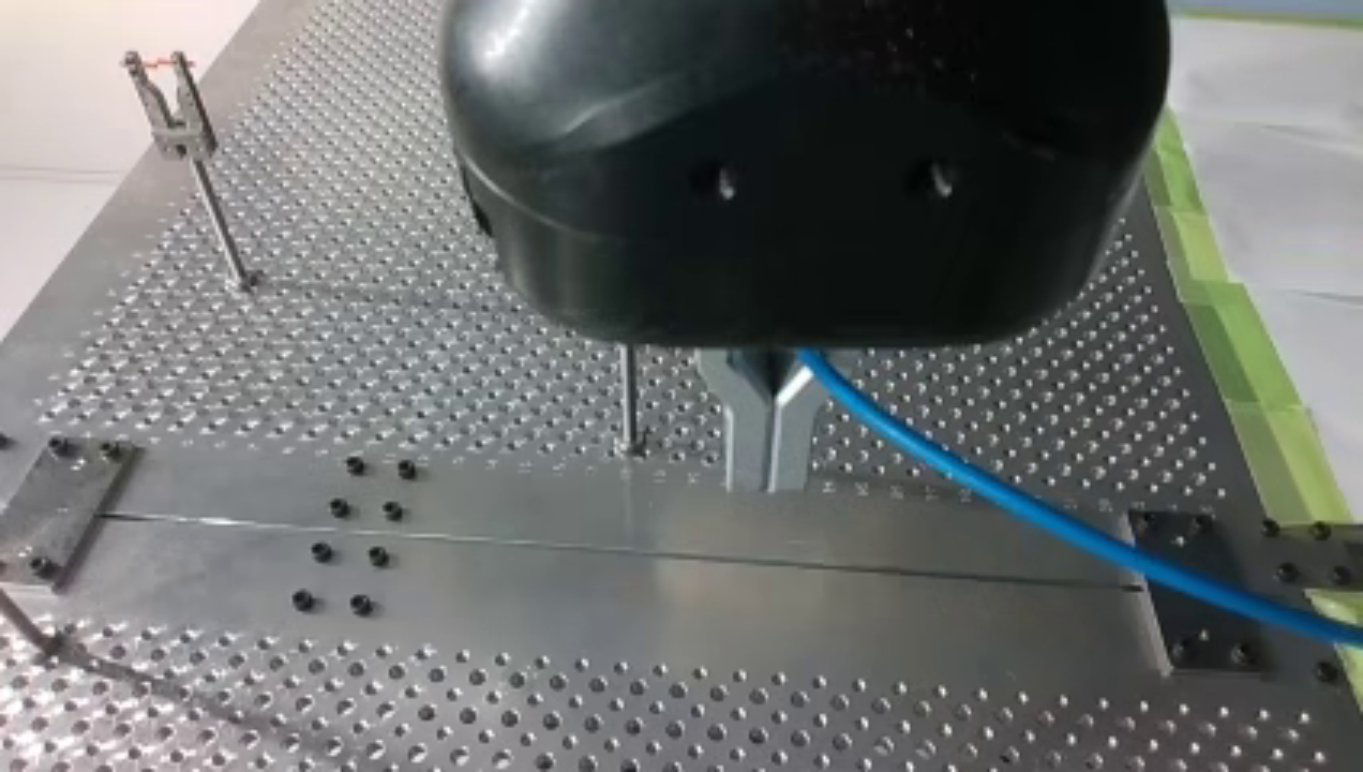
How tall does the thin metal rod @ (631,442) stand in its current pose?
~6.7 centimeters
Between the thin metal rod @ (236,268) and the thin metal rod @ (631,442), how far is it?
~30.7 centimeters
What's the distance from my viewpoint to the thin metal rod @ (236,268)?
~66.6 centimeters
